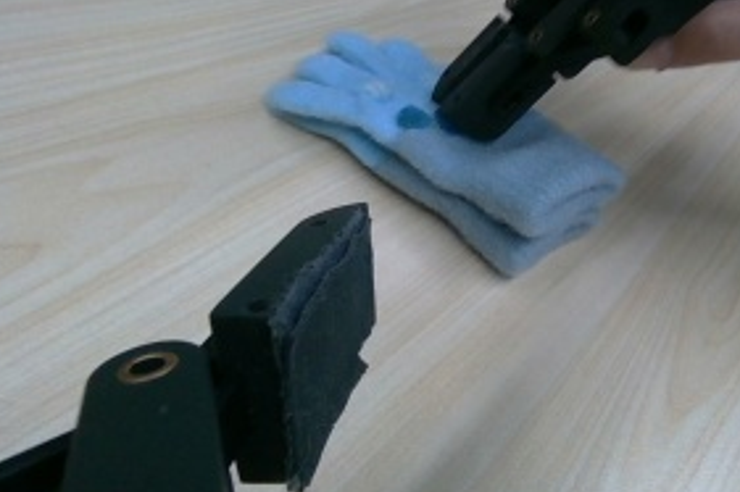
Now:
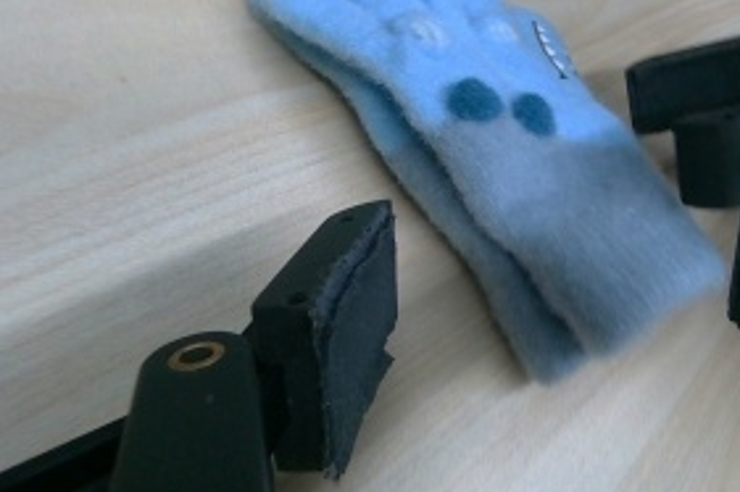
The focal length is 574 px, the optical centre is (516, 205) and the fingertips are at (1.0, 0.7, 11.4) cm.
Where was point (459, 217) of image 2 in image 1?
[424, 186]
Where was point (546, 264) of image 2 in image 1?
[481, 191]
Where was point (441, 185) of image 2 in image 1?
[409, 172]
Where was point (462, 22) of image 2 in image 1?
[401, 79]
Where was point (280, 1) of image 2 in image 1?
[284, 99]
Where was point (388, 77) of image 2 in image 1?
[356, 120]
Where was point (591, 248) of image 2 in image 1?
[502, 173]
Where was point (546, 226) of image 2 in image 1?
[474, 171]
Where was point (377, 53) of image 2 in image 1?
[348, 109]
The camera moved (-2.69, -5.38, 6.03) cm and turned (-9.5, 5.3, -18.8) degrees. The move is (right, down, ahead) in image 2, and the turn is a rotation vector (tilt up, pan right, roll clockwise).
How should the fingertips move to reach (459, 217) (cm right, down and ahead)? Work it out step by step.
In image 1: (424, 186)
Lens distortion: small
Corrected for the turn = (424, 186) rotated by (9.5, -5.3, 18.8) degrees = (394, 51)
Shift in y = 51 - 217 = -166 px
Pixels from centre = 51 - 205 = -154 px
Depth = (focal length × move down - pixels from centre × move ahead) / shift = (574 × (-5.38) - (-154) × 6.03) / (-166) = (-3088.12 - (-928.62)) / (-166) = -2159.5 / (-166) = 13.0 cm
Right of the camera = (x - centre x) × depth / focal length = (459 - 516) × 13.0 / 574 = -1.3 cm
Down from the camera = (y - centre y) × depth / focal length = (217 - 205) × 13.0 / 574 = 0.3 cm
Offset = (right, down, depth) - fingertips = (-1.3, 0.3, 13.0) - (1.0, 0.7, 11.4) = (-2.3, -0.4, 1.6) cm
Between the fingers? no
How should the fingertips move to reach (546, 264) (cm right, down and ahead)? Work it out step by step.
In image 1: (481, 191)
Lens distortion: small
Corrected for the turn = (481, 191) rotated by (9.5, -5.3, 18.8) degrees = (449, 76)
Shift in y = 76 - 264 = -188 px
Pixels from centre = 76 - 205 = -129 px
Depth = (focal length × move down - pixels from centre × move ahead) / shift = (574 × (-5.38) - (-129) × 6.03) / (-188) = (-3088.12 - (-777.87)) / (-188) = -2310.25 / (-188) = 12.3 cm
Right of the camera = (x - centre x) × depth / focal length = (546 - 516) × 12.3 / 574 = 0.6 cm
Down from the camera = (y - centre y) × depth / focal length = (264 - 205) × 12.3 / 574 = 1.3 cm
Offset = (right, down, depth) - fingertips = (0.6, 1.3, 12.3) - (1.0, 0.7, 11.4) = (-0.4, 0.6, 0.9) cm
Between the fingers? maybe
